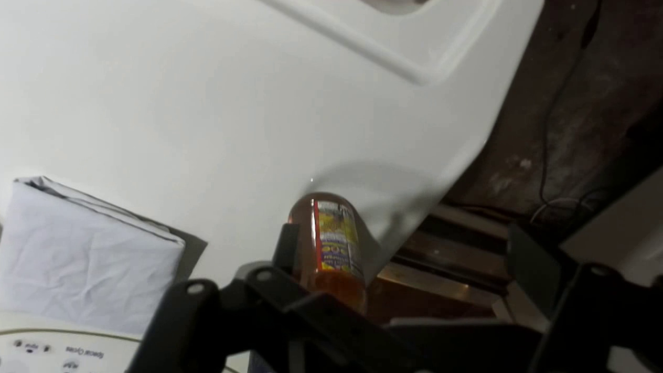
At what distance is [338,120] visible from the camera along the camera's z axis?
358 mm

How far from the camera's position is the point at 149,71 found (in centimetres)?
32.3

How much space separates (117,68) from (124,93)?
2.1 cm

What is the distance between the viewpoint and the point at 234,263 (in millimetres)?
462

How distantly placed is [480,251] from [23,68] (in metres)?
1.626

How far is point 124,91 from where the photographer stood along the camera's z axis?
0.331m

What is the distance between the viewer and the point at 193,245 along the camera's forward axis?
44.2cm

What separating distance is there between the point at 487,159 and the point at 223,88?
127.7cm

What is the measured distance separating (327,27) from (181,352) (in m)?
0.282

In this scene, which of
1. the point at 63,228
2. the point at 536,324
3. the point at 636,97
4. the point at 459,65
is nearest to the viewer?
the point at 459,65

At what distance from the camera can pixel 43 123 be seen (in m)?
0.345

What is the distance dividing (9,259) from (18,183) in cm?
11.0

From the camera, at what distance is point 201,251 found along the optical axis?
44.7 cm

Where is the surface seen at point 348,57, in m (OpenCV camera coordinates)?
(0.014, -0.109, 0.324)

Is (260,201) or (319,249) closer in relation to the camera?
(319,249)

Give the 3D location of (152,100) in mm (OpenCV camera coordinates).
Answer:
(-156, -75, 337)

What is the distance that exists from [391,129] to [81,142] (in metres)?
0.288

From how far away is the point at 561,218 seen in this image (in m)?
1.600

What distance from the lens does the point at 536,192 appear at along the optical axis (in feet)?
4.995

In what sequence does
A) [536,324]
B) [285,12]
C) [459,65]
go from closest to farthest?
[285,12] < [459,65] < [536,324]

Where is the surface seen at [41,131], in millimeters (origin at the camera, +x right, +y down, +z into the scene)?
(-261, -49, 349)

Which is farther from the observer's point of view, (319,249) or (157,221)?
(157,221)

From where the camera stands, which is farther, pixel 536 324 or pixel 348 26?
pixel 536 324
